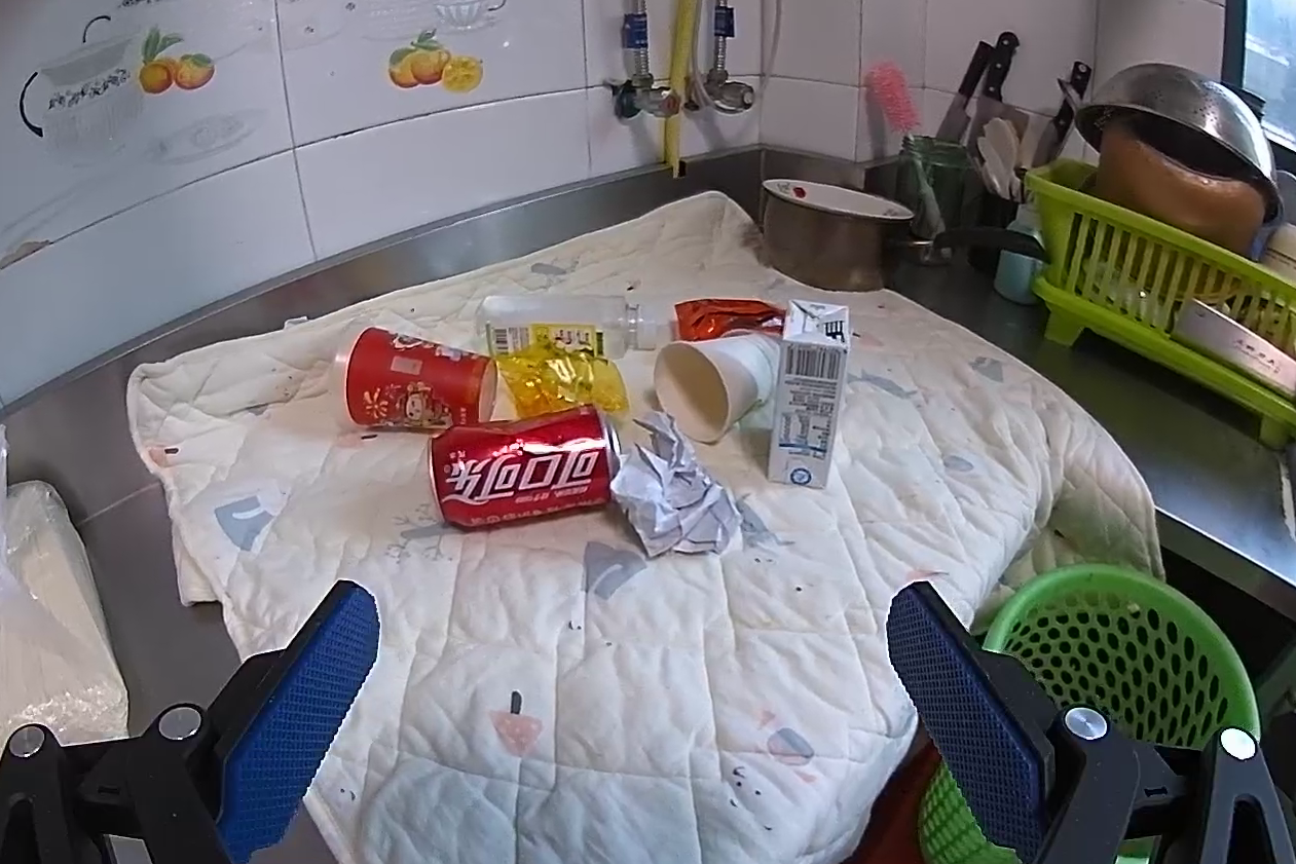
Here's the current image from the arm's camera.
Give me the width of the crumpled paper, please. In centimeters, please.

8.0 cm

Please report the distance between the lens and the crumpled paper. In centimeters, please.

36.2 cm

